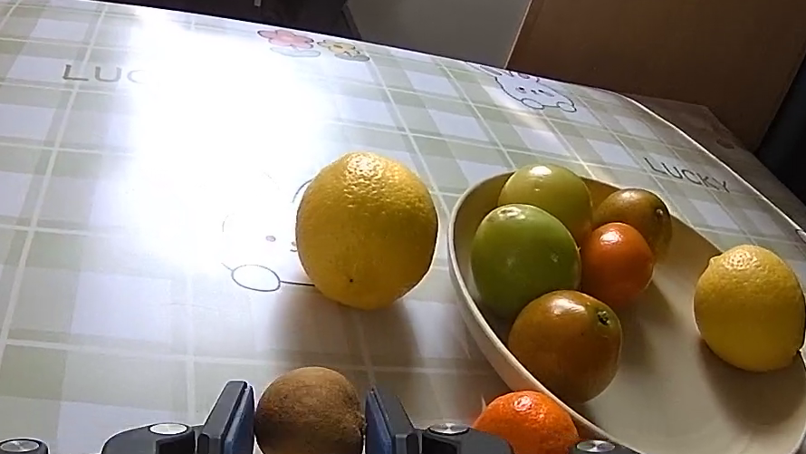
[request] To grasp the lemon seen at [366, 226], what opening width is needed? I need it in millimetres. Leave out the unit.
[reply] 51
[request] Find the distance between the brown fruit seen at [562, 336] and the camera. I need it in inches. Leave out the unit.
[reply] 8.4
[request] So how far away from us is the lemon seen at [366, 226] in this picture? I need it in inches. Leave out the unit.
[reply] 9.1
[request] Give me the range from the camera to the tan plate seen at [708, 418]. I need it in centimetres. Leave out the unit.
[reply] 24.8
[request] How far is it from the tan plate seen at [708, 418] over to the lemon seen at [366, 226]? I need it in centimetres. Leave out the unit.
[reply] 17.5
